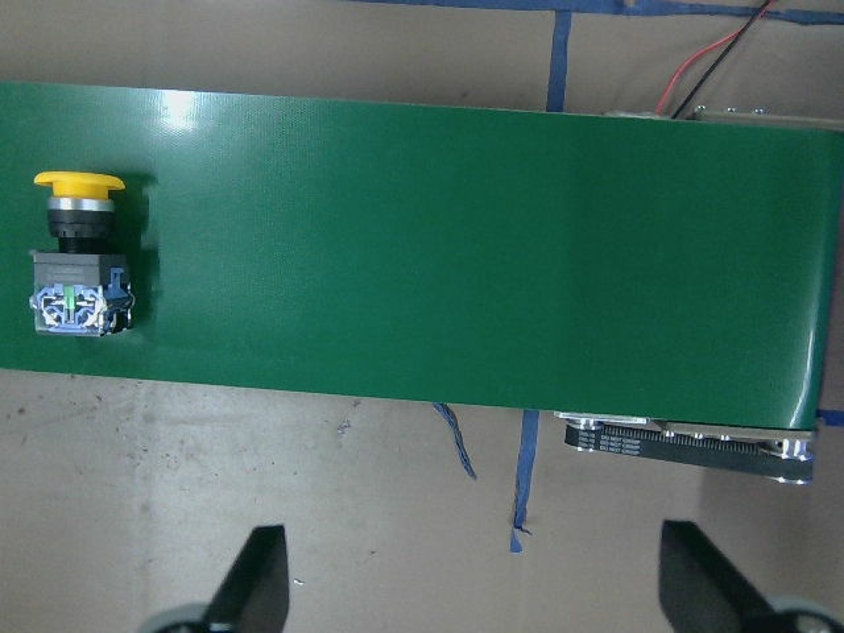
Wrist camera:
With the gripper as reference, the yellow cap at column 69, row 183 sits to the left.
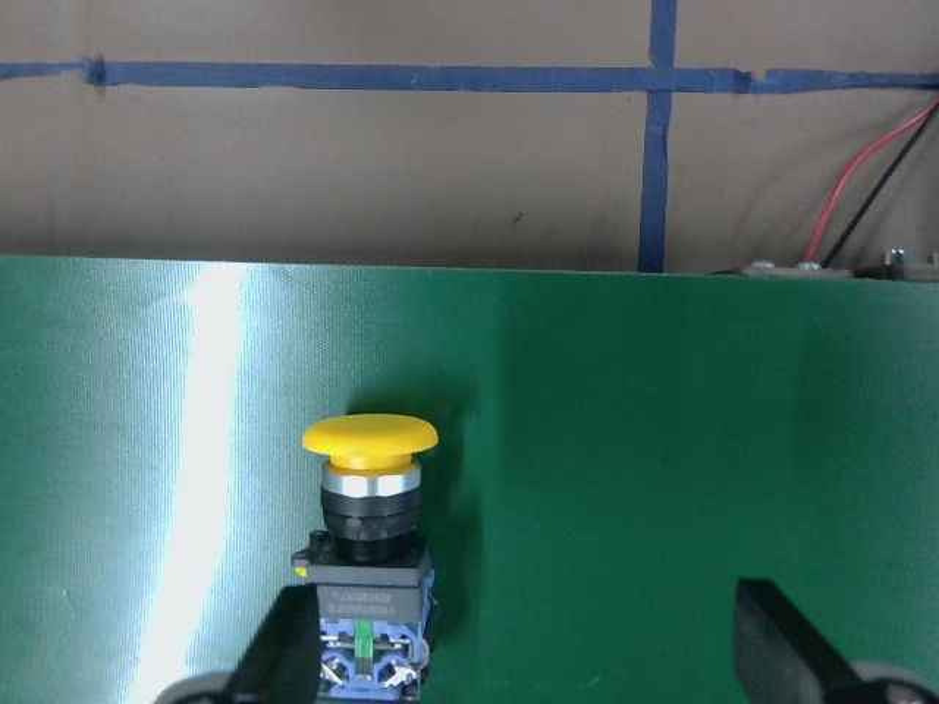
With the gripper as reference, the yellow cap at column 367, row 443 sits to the left.
